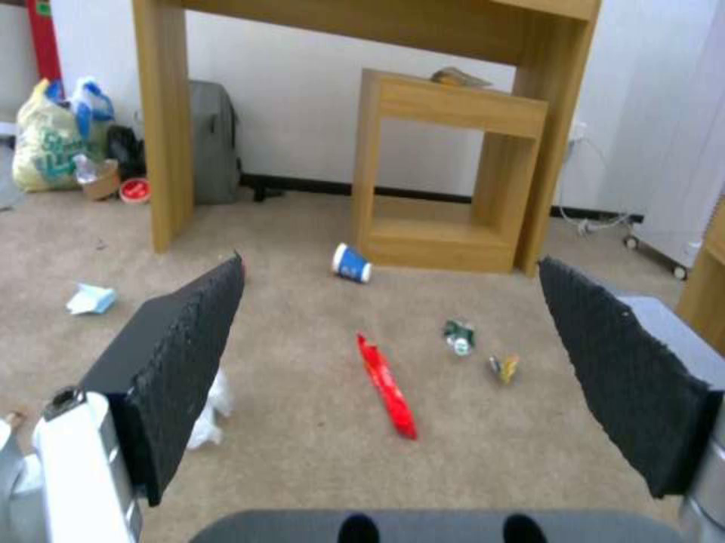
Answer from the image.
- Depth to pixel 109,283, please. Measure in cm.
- 100.0 cm
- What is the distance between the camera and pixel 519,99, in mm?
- 1190 mm
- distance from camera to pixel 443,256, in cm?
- 130.6 cm
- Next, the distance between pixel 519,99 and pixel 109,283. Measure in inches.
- 51.6 in
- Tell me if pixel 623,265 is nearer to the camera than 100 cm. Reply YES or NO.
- NO
